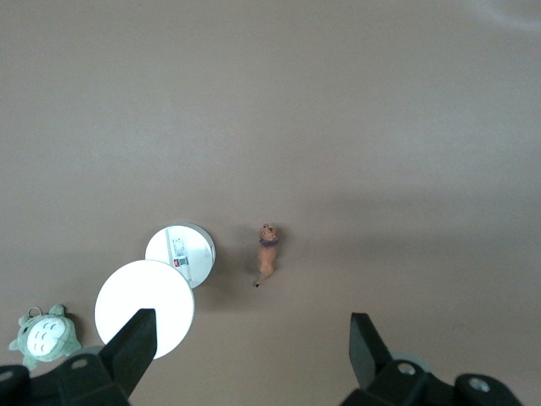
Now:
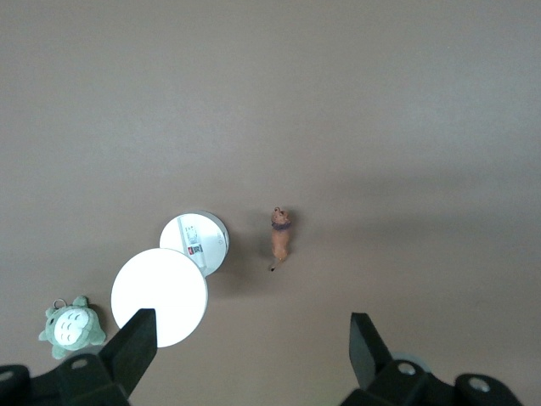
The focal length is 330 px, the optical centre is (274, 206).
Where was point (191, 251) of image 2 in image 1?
[177, 264]
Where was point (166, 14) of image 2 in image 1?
[168, 30]
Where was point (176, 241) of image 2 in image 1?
[162, 253]
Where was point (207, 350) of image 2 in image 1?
[186, 365]
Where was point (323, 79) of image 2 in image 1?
[316, 102]
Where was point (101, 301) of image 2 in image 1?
[79, 310]
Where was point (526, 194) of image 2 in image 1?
[502, 223]
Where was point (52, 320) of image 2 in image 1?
[25, 329]
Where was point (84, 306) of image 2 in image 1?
[61, 315]
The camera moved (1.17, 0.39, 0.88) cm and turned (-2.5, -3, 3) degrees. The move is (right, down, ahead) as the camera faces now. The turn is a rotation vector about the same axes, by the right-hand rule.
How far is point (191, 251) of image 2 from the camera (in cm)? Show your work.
Same point in image 1: (177, 264)
Lens distortion: small
With the camera's turn undone = (177, 264) rotated by (2.5, 3, -3) degrees = (199, 253)
Shift in x = 199 - 191 = 8 px, too small to triangulate
Depth ≈ 59.1 cm
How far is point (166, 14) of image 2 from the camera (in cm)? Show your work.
Same point in image 1: (168, 30)
Lens distortion: small
With the camera's turn undone = (168, 30) rotated by (2.5, 3, -3) degrees = (175, 20)
Shift in x = 175 - 166 = 9 px, too small to triangulate
Depth ≈ 55.2 cm
